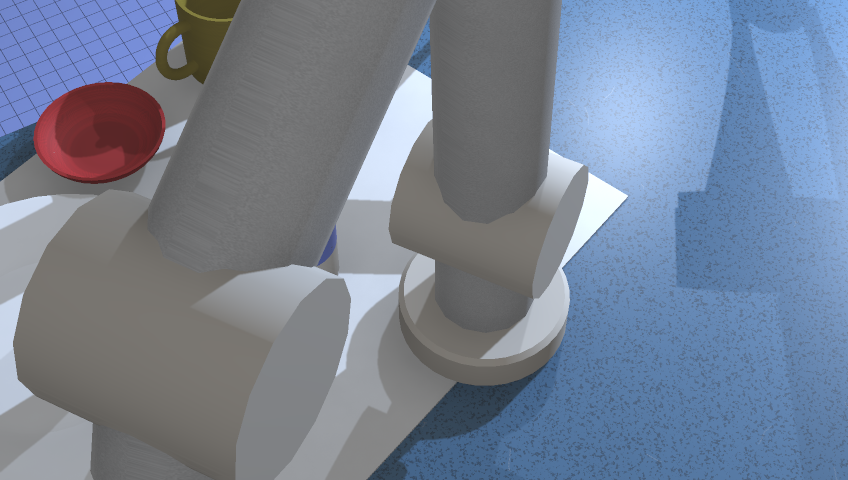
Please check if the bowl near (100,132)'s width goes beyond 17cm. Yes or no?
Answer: No
